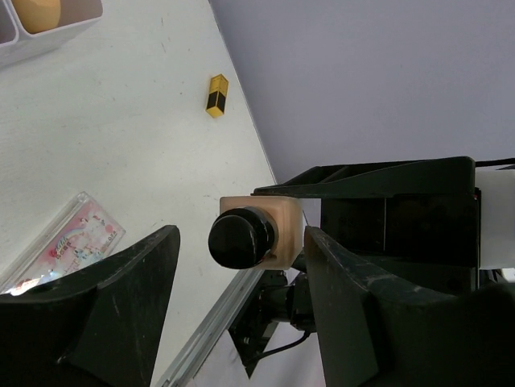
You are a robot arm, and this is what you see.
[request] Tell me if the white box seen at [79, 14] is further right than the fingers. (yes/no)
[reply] no
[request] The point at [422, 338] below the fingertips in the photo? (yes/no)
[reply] yes
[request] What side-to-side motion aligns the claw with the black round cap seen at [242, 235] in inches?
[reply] right by 0.1 inches
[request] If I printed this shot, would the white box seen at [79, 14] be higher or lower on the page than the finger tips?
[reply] higher
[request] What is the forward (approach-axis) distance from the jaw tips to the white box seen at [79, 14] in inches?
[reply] approximately 9.5 inches
